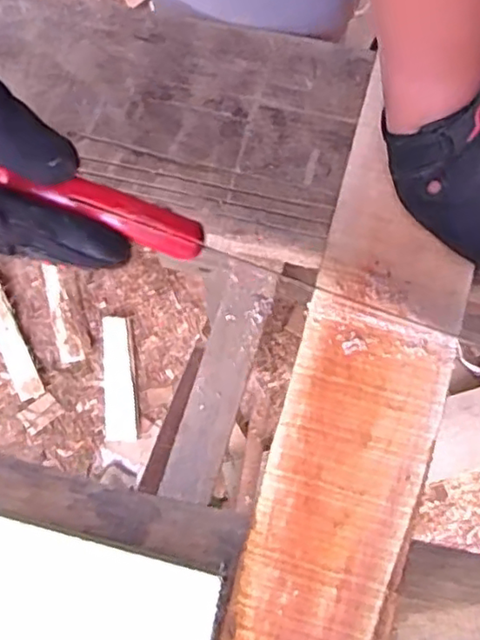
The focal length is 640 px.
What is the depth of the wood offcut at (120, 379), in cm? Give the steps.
Opposite edges: (117, 316), (121, 442)
True size ≈ 21.6 cm
Apparent size = √((121 - 117)² + (442 - 316)²) = 126 px
Depth = focal length · true size / apparent size = 640 · 21.6 / 126 = 109.7 cm
